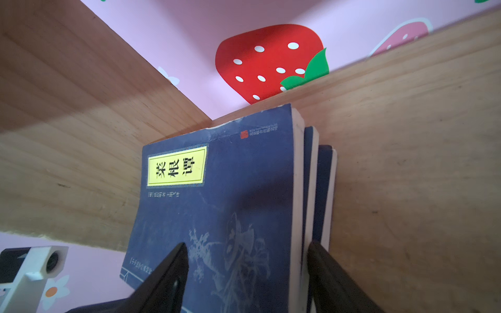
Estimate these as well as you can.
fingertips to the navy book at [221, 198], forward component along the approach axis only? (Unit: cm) 3.5 cm
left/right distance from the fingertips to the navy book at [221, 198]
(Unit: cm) Left by 1.9 cm
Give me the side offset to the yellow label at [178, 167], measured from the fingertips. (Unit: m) Left by 0.066 m
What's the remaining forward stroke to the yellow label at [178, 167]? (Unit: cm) 7.8 cm
